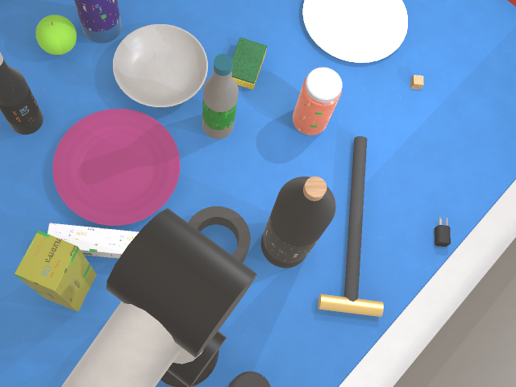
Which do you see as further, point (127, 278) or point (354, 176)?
point (354, 176)

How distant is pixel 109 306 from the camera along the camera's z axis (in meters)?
1.10

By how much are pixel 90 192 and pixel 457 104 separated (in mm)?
734

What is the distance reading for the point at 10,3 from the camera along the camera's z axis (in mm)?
1276

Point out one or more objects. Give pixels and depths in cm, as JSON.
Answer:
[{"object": "bottle", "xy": [220, 99], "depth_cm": 108.3}, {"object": "jar", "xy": [317, 101], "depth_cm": 111.5}]

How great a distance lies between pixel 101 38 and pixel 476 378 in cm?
95.6

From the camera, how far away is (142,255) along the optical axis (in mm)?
521

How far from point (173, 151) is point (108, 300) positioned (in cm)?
29.1

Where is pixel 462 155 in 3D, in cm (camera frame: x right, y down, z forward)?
(39.8, -7.5, 126.2)

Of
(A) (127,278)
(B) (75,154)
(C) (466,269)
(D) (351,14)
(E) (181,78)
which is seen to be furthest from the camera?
(C) (466,269)

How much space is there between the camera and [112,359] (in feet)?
1.77

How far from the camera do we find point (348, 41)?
4.321 ft

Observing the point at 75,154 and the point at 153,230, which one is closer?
the point at 153,230

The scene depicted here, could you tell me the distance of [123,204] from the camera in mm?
1159

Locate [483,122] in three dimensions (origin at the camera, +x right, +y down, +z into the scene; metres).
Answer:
(0.449, -0.142, 1.291)

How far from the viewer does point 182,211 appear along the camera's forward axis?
3.845 feet

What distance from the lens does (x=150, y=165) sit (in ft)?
3.90

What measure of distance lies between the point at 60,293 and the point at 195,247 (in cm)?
48.5
